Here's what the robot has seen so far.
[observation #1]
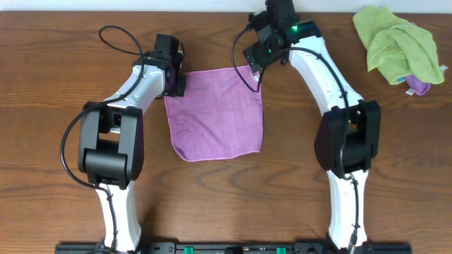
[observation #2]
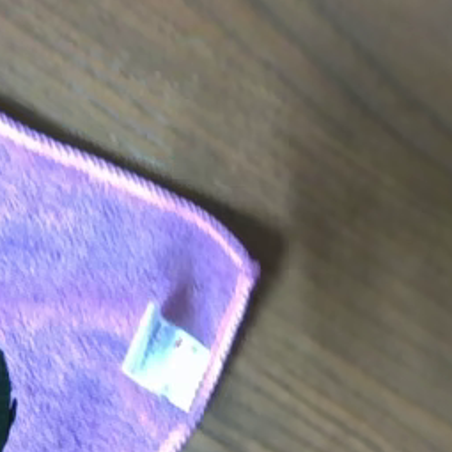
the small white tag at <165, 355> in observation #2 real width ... 2.6 cm
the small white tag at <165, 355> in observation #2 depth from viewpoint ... 18.5 cm
